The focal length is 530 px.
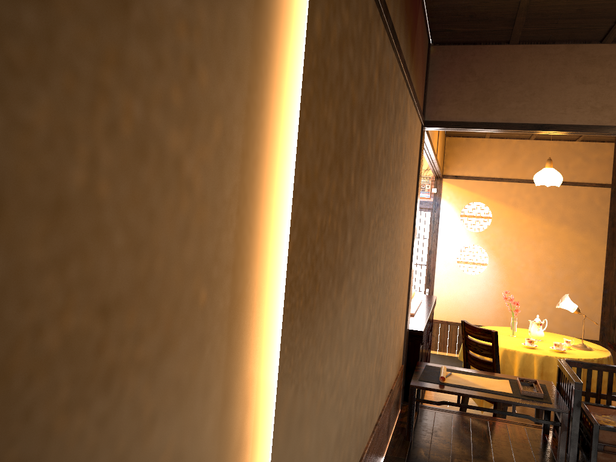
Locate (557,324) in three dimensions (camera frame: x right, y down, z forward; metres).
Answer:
(3.32, 1.45, 7.10)

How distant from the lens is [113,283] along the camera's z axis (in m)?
0.61

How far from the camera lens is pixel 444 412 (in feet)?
12.3

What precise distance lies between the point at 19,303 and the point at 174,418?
1.25 feet

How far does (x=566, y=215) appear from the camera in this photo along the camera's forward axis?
711cm

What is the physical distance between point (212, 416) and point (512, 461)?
8.92 feet

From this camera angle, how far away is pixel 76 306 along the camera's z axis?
1.80ft

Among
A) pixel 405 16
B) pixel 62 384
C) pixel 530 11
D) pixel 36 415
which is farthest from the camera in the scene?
pixel 530 11

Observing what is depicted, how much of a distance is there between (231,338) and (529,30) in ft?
10.7

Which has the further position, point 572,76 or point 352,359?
point 572,76

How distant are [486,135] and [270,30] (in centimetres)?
663

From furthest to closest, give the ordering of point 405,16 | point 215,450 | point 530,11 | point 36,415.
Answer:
point 530,11 > point 405,16 > point 215,450 > point 36,415

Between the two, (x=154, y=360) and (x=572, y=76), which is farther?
(x=572, y=76)

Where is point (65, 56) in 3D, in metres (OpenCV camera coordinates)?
(-0.23, -0.15, 0.51)

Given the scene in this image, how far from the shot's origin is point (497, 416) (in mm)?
4210

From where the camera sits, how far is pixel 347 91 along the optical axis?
4.74ft

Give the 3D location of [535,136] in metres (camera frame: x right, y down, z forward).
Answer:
(2.96, -1.03, 6.95)

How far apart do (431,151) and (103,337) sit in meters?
4.69

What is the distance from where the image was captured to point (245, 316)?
1032 millimetres

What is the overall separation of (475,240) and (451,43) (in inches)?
164

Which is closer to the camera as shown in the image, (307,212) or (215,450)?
(215,450)

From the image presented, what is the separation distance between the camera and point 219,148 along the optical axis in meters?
0.86

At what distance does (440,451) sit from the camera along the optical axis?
10.1ft
